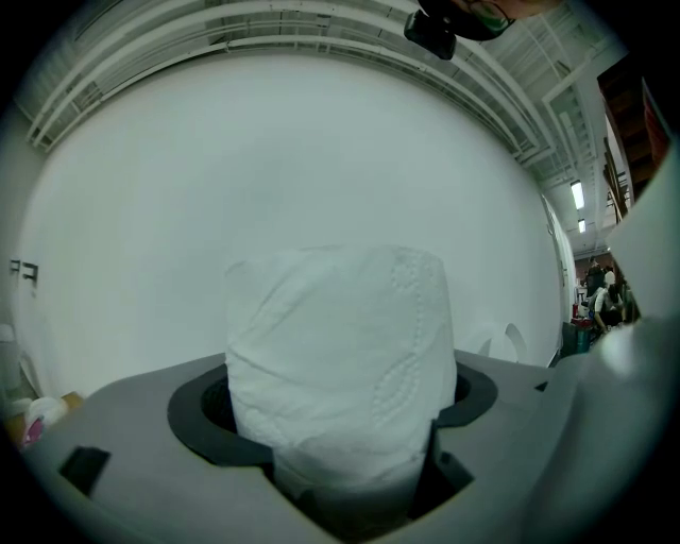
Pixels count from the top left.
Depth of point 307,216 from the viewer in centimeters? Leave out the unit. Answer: 33.8
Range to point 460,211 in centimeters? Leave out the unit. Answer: 46.6
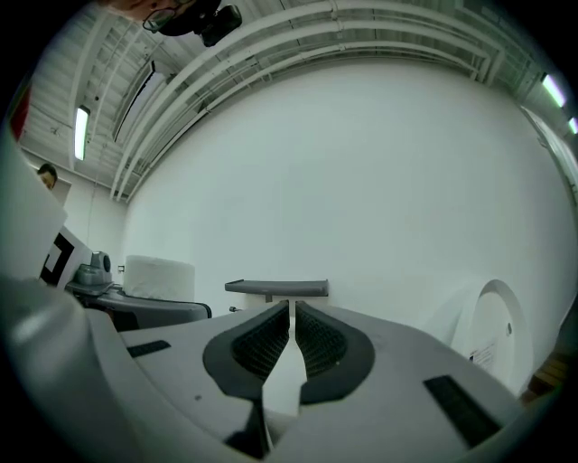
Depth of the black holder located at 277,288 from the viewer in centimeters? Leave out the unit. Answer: 31.7
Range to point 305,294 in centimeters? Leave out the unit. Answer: 29.8
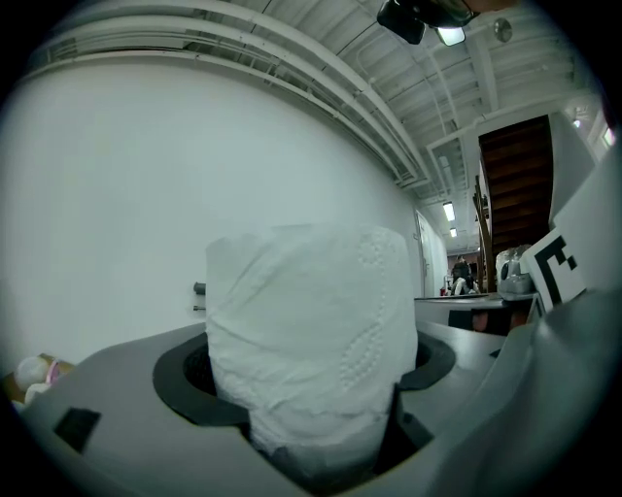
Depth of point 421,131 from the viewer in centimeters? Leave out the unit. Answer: 143.9
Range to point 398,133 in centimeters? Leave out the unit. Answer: 124.0
